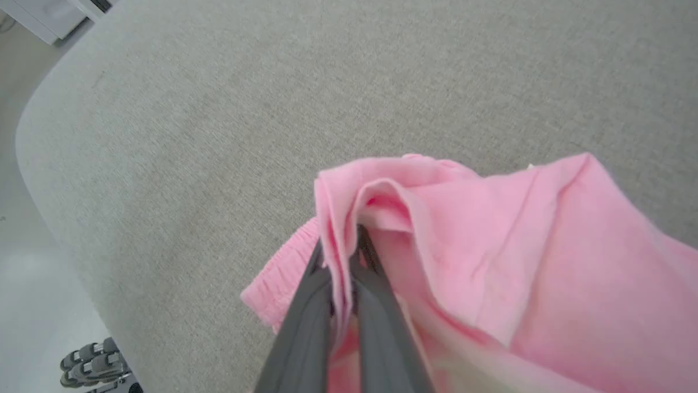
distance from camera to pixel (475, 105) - 17.9 cm
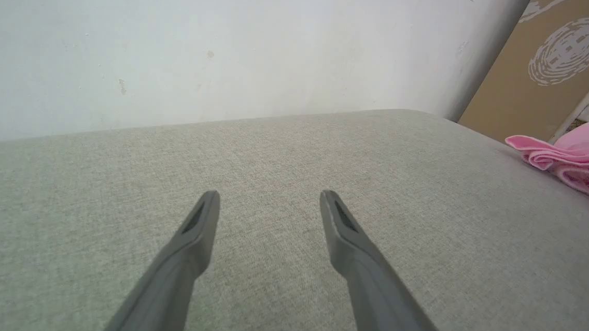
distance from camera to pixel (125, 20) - 29.2 cm
